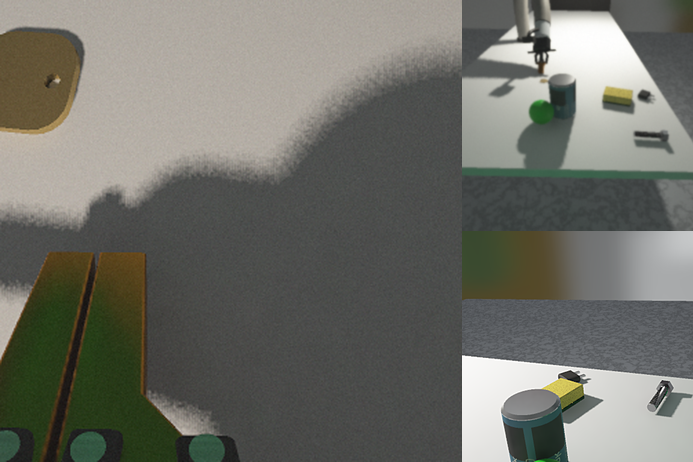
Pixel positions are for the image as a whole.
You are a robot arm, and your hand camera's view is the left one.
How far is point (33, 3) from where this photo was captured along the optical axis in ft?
0.44

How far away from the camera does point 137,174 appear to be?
0.401 feet

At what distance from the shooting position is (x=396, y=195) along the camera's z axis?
0.387 feet

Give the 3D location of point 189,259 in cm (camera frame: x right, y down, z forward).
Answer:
(-0.9, 0.6, 11.8)

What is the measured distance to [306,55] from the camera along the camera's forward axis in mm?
126

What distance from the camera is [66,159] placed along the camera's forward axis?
12.4cm

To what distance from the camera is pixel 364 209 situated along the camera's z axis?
0.386 ft

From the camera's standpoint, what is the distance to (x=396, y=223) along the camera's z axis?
0.12m

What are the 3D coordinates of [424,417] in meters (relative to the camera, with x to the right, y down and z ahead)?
(0.036, 0.034, 0.109)

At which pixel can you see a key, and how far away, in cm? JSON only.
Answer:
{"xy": [14, 82], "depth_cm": 12.6}

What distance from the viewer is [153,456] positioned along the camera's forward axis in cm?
7.3
